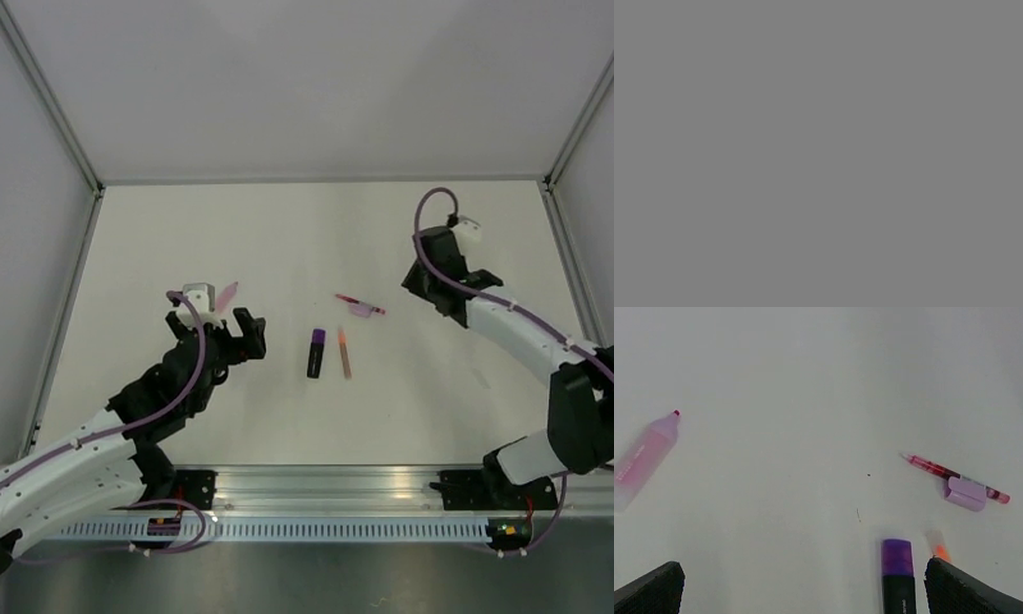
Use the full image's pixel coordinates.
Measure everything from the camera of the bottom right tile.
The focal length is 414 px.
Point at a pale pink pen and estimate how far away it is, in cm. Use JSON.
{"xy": [637, 463], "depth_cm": 32.5}
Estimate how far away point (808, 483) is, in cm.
37.0
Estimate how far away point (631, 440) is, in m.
0.338
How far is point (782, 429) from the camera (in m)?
0.385
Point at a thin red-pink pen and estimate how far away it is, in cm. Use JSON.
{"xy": [935, 469], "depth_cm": 40.8}
